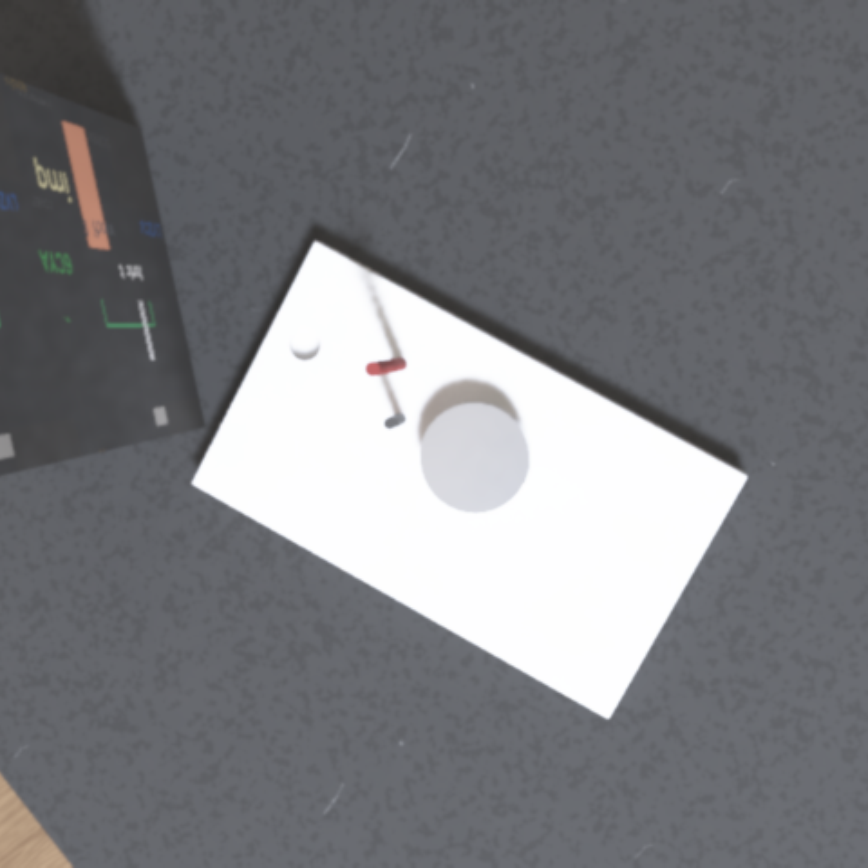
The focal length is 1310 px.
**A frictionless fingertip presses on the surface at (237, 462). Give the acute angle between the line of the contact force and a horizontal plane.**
90°

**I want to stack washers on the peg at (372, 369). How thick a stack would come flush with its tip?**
5 centimetres

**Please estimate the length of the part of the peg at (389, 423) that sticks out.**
2 centimetres

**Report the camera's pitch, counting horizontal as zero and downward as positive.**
80°

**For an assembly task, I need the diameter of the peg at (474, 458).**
4 centimetres

